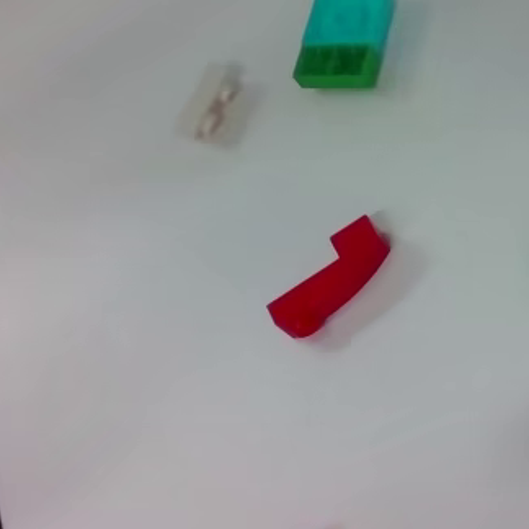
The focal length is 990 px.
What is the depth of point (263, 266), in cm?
37.7
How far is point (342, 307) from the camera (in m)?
0.355
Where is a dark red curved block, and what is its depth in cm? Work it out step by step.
Pixel: (315, 299)
Opposite edges: (283, 331), (377, 230)
Span in pixels = sqrt((377 - 283)**2 + (331 - 230)**2) = 138 px
Real span ~ 4.8 cm
Depth = focal length * real span / span in pixels = 990 * 4.8 / 138 = 34.4 cm
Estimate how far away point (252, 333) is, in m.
0.365
